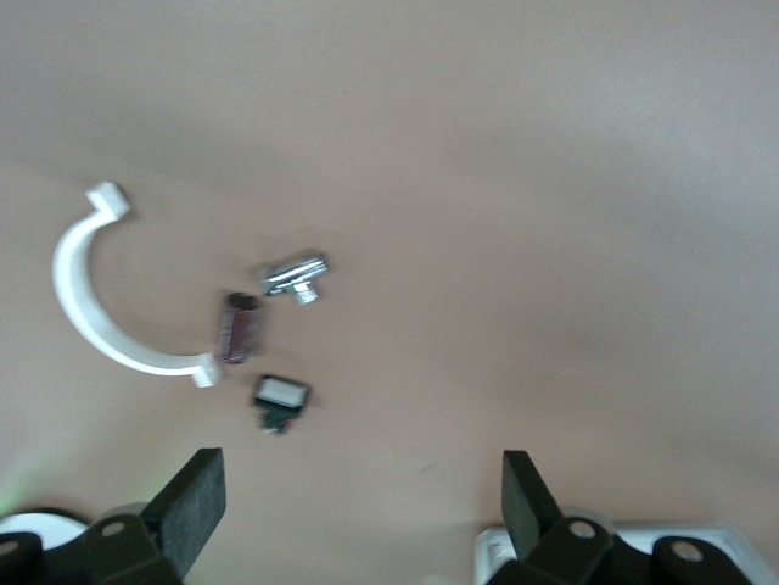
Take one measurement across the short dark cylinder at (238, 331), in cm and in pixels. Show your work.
Physical size ≈ 6.6 cm
Edge pixels: (234, 363), (245, 292)
Size in pixels = √((245 − 234)² + (363 − 292)²) = 72 px
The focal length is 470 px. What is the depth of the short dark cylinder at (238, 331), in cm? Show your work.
Depth = focal length × physical size ÷ size in pixels = 470 × 6.6 ÷ 72 = 43.1 cm
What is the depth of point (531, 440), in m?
0.492
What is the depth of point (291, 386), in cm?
46.0
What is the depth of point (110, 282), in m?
0.429
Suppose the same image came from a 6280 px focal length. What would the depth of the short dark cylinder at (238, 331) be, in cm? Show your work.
Depth = focal length × physical size ÷ size in pixels = 6280 × 6.6 ÷ 72 = 575.7 cm
